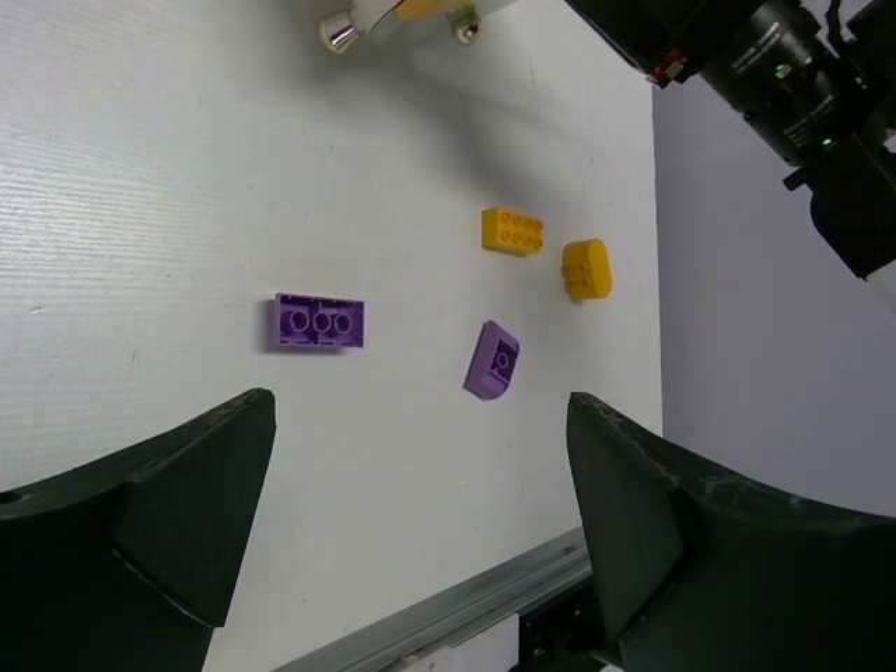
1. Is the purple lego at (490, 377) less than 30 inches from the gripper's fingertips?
Yes.
